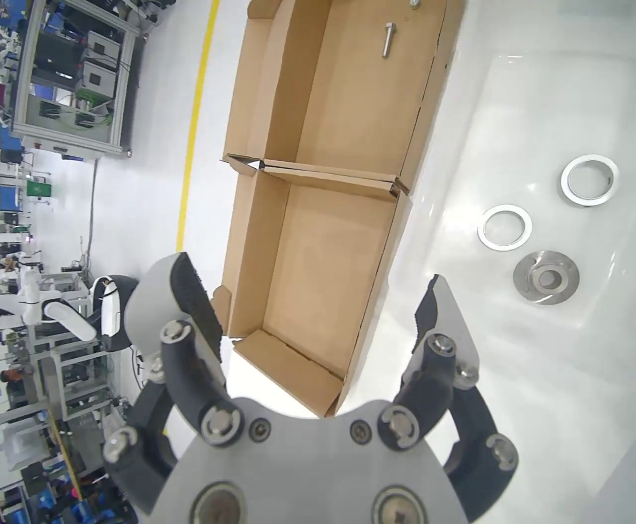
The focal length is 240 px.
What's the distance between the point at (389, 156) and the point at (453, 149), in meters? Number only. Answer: 0.077
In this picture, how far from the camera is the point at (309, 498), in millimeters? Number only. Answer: 49
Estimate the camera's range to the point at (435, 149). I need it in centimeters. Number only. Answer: 28.4
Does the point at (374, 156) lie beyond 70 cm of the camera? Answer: no
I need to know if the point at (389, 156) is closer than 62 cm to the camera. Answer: yes
